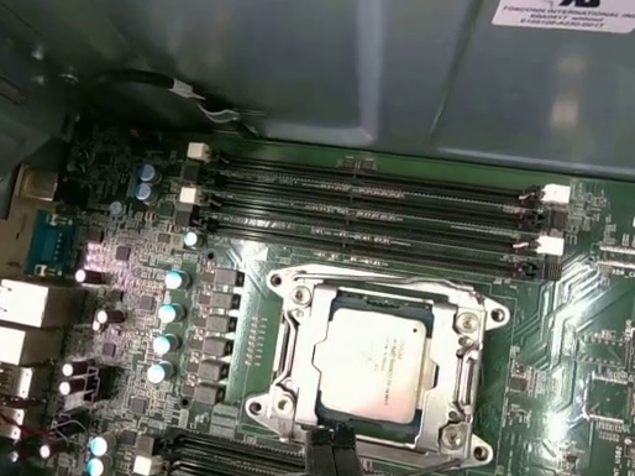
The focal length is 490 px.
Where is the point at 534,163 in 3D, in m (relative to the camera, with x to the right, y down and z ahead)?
(0.090, -0.031, 0.207)

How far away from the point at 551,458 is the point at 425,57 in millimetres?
162

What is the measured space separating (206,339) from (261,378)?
2.9 centimetres

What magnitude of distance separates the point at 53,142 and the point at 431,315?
0.188 metres

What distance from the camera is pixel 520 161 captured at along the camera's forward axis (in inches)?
8.14

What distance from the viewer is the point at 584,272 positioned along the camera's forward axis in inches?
8.05

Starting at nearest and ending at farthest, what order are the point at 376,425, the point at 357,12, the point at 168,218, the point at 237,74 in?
the point at 357,12 → the point at 237,74 → the point at 376,425 → the point at 168,218

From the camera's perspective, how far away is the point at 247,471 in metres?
0.204

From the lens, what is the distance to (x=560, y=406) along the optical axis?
7.82 inches

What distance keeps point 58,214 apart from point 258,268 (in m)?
0.103

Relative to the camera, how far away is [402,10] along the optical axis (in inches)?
4.61

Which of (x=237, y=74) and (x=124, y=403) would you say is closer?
(x=237, y=74)

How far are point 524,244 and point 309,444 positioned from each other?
11.9cm

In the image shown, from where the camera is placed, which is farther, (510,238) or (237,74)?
(510,238)

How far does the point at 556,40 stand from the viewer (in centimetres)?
12.1

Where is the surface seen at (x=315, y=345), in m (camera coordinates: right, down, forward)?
(-0.001, 0.045, 0.206)

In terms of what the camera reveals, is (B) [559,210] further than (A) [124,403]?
No

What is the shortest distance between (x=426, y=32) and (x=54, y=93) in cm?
14.0

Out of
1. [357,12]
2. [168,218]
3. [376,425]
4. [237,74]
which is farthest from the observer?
[168,218]

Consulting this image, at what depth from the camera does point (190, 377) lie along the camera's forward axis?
0.215m

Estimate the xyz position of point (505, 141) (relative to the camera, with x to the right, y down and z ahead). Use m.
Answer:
(0.072, -0.037, 0.190)

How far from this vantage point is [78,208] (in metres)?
0.228

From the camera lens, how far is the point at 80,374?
215 millimetres
